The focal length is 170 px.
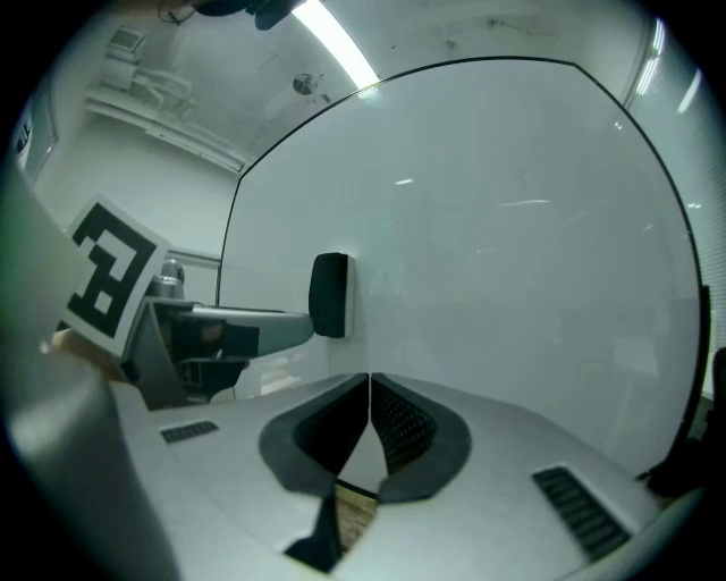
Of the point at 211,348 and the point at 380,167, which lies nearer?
the point at 211,348

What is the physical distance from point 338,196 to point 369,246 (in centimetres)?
11.4

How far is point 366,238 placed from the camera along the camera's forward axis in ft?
0.752

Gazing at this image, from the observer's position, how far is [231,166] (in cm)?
137.1

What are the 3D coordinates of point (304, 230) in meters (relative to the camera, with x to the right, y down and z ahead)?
(-0.111, -0.104, 0.291)

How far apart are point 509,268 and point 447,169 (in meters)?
0.146

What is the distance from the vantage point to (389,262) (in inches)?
8.30

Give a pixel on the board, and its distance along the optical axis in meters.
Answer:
[488, 228], 0.160 meters

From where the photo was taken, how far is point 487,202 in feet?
0.529

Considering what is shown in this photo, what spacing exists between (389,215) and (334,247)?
0.313ft

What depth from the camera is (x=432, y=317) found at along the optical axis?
18.1 centimetres

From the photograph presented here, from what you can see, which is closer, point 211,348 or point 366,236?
point 211,348

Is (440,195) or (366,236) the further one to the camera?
(366,236)

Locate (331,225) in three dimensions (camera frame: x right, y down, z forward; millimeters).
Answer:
(-55, -101, 262)

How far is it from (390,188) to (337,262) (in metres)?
0.129

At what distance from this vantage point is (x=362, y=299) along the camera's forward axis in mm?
223

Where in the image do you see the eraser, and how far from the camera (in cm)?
(330, 296), 20.8 cm

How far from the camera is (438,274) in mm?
182

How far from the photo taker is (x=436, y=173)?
0.191m
